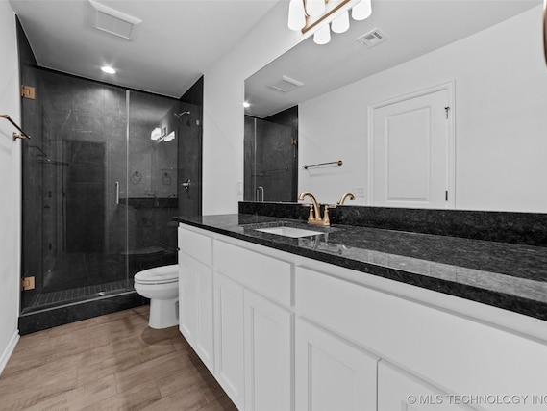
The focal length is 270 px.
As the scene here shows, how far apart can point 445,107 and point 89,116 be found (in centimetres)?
314

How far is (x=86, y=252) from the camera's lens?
2.81m

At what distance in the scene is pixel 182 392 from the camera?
142 cm

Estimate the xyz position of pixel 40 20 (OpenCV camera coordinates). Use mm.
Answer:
(-1687, -1341, 1968)

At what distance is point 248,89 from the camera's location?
2106mm

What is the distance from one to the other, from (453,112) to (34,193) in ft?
9.89

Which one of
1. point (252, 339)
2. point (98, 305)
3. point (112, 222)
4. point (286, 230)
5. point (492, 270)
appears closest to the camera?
point (492, 270)

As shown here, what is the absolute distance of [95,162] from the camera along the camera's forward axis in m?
2.82

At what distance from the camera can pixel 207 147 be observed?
273cm

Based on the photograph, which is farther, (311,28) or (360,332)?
(311,28)

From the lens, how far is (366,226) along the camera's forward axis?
128 centimetres

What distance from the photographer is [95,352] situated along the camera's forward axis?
5.91ft

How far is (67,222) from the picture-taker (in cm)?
270

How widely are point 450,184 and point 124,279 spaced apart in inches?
121

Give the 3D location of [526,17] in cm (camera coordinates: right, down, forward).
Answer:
(78, -58, 83)

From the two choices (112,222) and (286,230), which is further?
(112,222)

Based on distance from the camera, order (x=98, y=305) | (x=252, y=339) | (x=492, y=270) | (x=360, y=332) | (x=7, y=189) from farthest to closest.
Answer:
1. (x=98, y=305)
2. (x=7, y=189)
3. (x=252, y=339)
4. (x=360, y=332)
5. (x=492, y=270)

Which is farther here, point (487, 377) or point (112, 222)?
point (112, 222)

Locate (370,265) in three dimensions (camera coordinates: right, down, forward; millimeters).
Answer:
(223, 136, 617)

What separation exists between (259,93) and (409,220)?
1.43m

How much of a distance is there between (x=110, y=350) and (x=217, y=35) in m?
2.46

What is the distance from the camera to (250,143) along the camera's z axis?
2.15 meters

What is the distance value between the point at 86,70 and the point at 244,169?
1967 mm
